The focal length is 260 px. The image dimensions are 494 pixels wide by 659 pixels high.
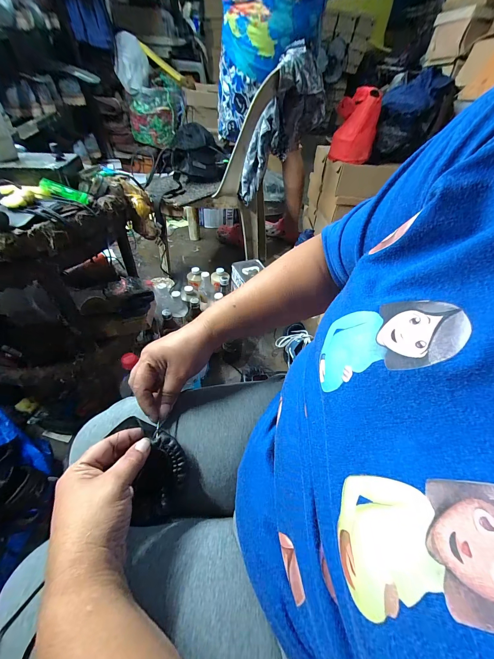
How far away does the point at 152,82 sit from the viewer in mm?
1378

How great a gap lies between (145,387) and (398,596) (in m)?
0.263

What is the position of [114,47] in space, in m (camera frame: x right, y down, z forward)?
(-0.622, -1.329, 1.237)

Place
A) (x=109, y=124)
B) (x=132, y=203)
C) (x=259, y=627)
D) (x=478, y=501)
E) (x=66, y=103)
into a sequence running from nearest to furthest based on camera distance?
1. (x=478, y=501)
2. (x=259, y=627)
3. (x=132, y=203)
4. (x=66, y=103)
5. (x=109, y=124)

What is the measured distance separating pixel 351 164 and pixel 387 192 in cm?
83.2

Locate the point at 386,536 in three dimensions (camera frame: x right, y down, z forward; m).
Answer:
(0.060, 0.089, 0.113)

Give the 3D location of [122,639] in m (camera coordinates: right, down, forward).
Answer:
(-0.071, 0.178, 0.151)

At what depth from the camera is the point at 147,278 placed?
3.811ft

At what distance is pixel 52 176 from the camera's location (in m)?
0.454

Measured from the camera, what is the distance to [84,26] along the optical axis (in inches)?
43.65

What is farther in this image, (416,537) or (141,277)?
(141,277)

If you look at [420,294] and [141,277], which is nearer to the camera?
[420,294]

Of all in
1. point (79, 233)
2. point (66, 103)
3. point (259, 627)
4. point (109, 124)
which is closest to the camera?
point (259, 627)

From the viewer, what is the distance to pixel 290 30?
0.878 metres

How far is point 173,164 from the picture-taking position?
2.971 ft

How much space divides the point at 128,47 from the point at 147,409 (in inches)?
70.61

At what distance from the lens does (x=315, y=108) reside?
2.711 feet

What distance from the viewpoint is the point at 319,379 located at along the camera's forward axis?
0.181m

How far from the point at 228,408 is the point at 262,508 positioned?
0.395ft

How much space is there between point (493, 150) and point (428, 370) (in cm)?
12.3

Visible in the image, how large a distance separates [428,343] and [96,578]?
9.89 inches

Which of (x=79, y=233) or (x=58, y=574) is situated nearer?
(x=58, y=574)

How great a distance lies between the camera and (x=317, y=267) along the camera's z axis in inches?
12.39
